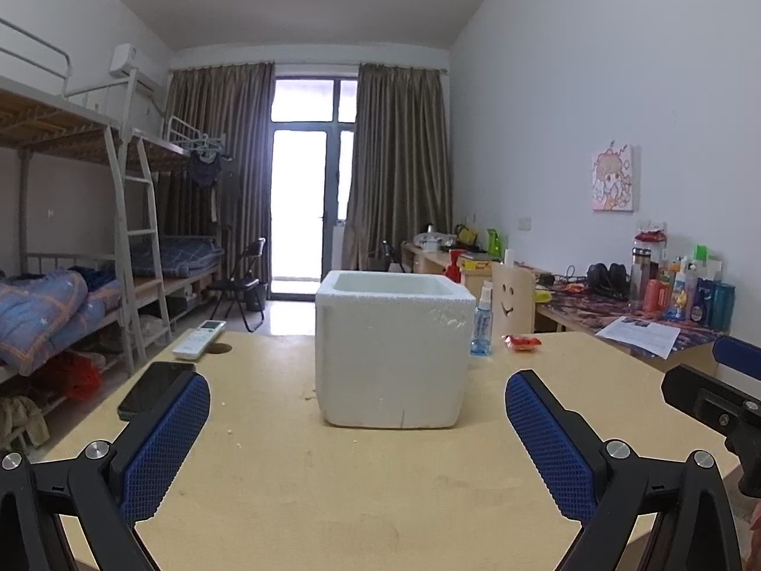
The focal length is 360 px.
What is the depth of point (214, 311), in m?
3.032
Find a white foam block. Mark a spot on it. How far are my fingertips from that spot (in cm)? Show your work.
Where the fingertips would meet: pixel (355, 362), depth ≈ 13.1 cm
White foam block: pixel (390, 334), depth ≈ 37.2 cm
Ahead = object depth − fingertip depth = 37.2 − 13.1 = 24.1 cm
Right of the fingertips ≈ 3.6 cm
Down from the fingertips ≈ 3.5 cm
Distance = √(ahead² + right² + down²) = √(24.1² + 3.6² + 3.5²) = 24.6 cm
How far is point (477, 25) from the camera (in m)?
2.757
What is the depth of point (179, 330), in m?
2.676
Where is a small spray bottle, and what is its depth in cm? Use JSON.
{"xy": [481, 342], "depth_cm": 63.2}
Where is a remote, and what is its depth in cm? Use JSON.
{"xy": [196, 342], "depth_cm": 57.8}
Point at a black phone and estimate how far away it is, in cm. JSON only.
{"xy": [157, 376], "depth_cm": 44.2}
